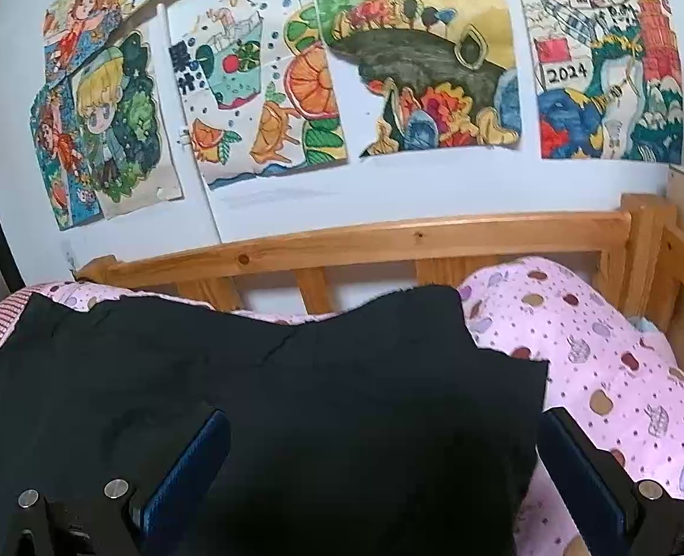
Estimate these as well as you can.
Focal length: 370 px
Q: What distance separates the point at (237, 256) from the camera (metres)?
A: 0.578m
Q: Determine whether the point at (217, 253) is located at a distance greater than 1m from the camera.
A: No
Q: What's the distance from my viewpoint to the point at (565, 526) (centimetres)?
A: 11.9cm
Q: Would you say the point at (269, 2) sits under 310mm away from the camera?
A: No
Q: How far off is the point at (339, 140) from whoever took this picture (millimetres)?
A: 512mm
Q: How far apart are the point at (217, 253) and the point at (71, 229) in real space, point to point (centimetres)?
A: 53.0cm
